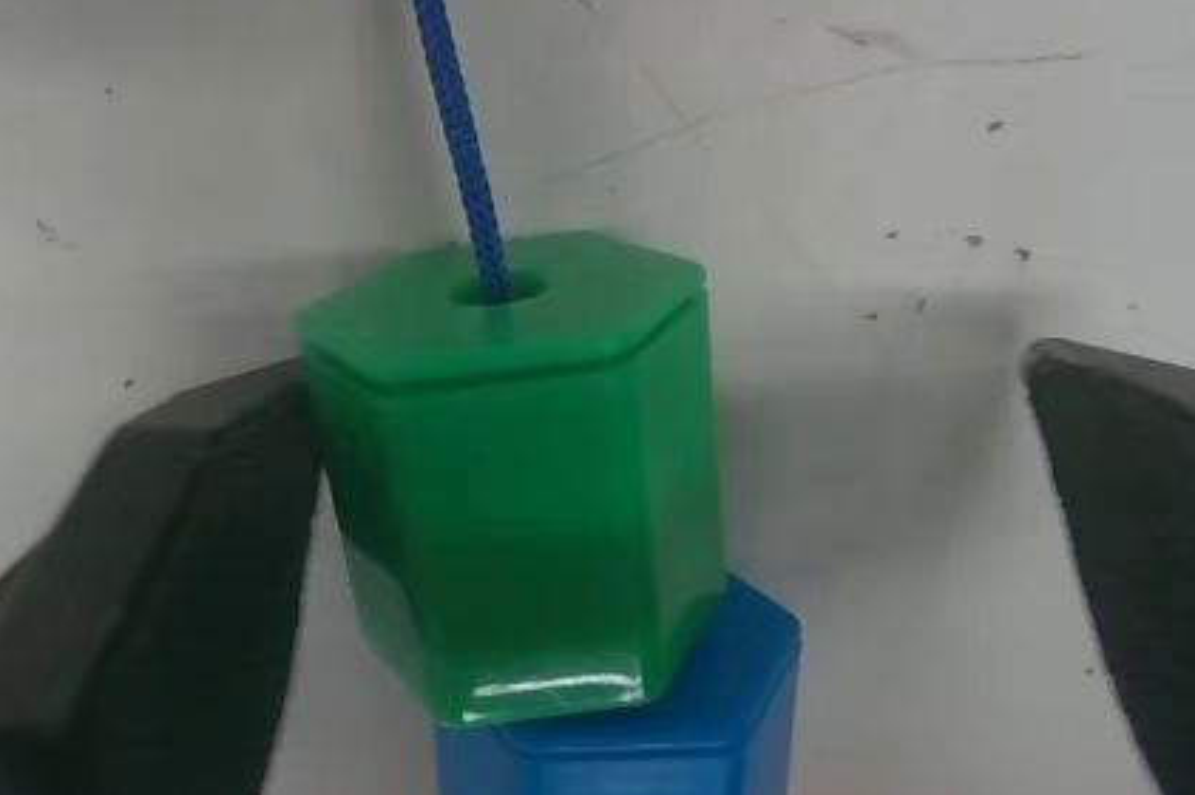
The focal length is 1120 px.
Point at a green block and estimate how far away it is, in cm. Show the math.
Pixel: (515, 450)
Endpoints: (501, 304), (556, 712)
Apparent size = √((556 - 501)² + (712 - 304)²) = 412 px
Real size ≈ 3.2 cm
Distance = focal length × real size / apparent size = 1120 × 3.2 / 412 = 8.7 cm
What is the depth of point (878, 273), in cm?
10.6
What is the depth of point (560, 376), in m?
0.078
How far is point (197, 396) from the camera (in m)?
0.089
